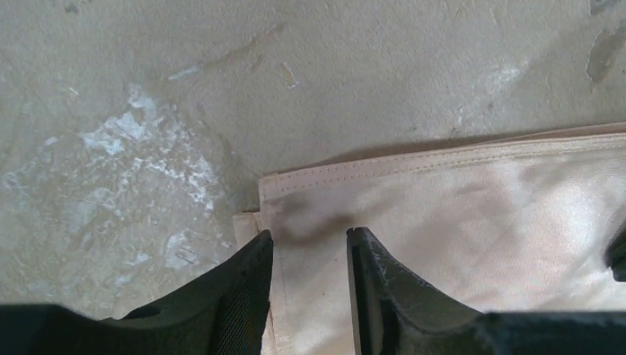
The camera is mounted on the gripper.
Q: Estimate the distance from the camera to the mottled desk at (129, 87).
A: 0.138 m.
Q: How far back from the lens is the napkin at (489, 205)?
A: 0.170 m or so.
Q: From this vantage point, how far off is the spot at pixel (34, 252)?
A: I'd estimate 0.153 m.
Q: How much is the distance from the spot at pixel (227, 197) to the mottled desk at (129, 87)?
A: approx 0.053 m
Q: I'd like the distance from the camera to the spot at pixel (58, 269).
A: Close to 0.156 m.
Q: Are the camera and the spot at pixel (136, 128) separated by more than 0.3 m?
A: no
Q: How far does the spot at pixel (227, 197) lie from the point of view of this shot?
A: The camera is 0.155 m from the spot at pixel (227, 197).
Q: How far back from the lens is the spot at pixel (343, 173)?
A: Close to 0.157 m.
